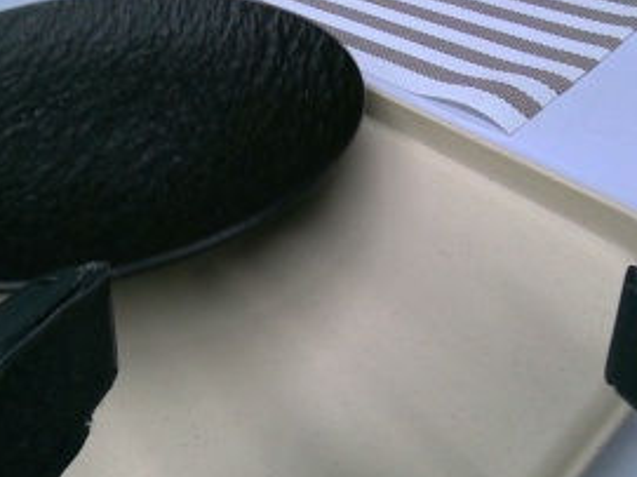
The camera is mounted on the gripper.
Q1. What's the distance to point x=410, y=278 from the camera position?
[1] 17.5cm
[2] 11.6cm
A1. [1] 17.5cm

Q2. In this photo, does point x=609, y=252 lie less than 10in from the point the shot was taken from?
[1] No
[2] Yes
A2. [2] Yes

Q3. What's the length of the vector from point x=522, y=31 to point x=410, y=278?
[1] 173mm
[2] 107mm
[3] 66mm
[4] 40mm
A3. [1] 173mm

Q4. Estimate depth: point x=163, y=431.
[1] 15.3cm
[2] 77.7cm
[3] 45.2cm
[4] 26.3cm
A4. [1] 15.3cm

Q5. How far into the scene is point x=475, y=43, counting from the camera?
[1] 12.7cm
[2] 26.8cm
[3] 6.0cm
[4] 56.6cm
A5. [2] 26.8cm

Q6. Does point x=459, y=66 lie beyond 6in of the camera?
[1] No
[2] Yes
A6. [2] Yes

